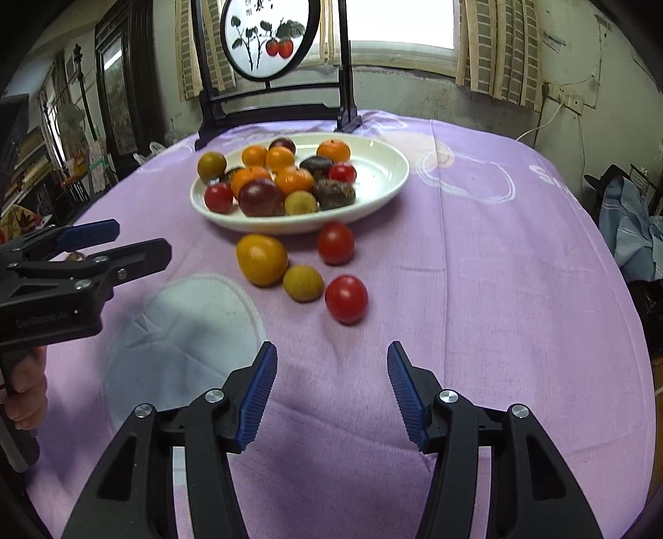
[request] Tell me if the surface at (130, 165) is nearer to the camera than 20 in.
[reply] nope
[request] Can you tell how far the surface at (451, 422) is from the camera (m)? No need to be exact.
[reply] approx. 0.06 m
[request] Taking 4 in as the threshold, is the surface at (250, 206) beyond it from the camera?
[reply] yep
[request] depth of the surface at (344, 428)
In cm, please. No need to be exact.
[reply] approx. 12 cm
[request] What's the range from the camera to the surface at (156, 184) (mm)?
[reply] approx. 357 mm
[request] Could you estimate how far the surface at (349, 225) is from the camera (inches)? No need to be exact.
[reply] approx. 9 in
